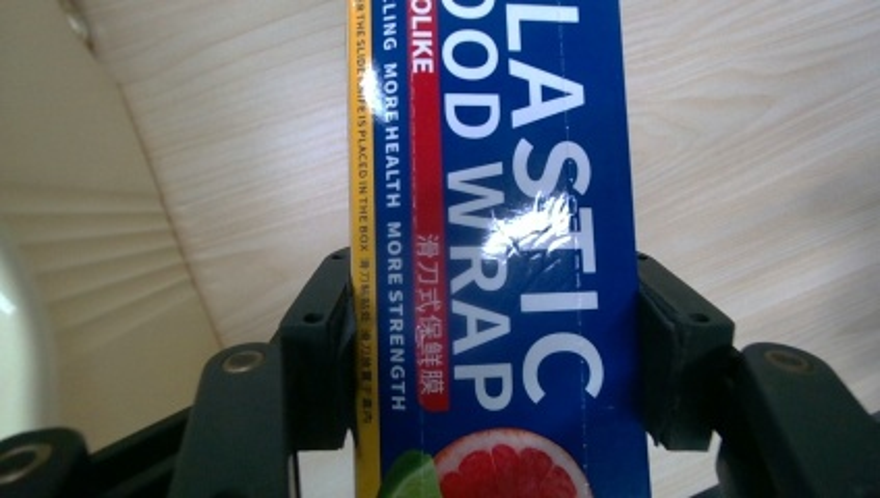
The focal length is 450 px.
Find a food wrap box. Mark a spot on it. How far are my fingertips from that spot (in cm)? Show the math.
Where the fingertips would meet: at (481, 274), depth ~ 11.2 cm
Food wrap box: at (497, 285), depth ~ 8.5 cm
Forward = object depth - fingertip depth = 8.5 - 11.2 = -2.7 cm
Right of the fingertips ~ 0.1 cm
Down from the fingertips ~ 0.0 cm
Straight-line distance = sqrt(forward**2 + right**2 + down**2) = sqrt((-2.7)**2 + 0.1**2 + 0.0**2) = 2.7 cm
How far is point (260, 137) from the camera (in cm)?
24.0
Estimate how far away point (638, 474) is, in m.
0.08
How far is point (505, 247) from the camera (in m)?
0.09
